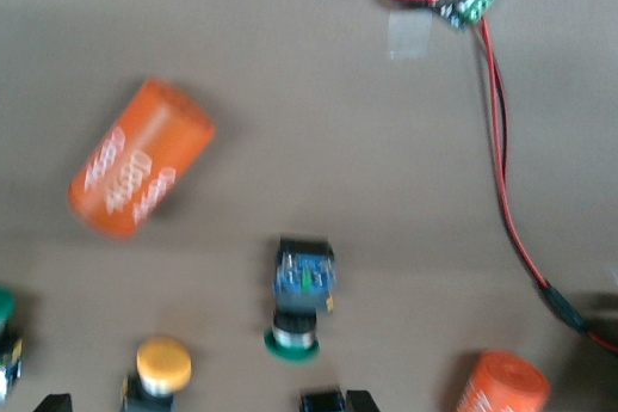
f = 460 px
Suppose a fan blew on the orange cylinder near x=161, y=131 from the side that faces the centre of the picture. Which way would it get pushed, left or right?
Answer: left
If the yellow button near x=164, y=364 were shoved to the right across the picture, would it head toward the middle or the edge?
Answer: the middle
Scanning the photo from top to bottom, which of the orange cylinder near x=161, y=131 or the yellow button near x=164, y=364 would you reach first?
Answer: the orange cylinder
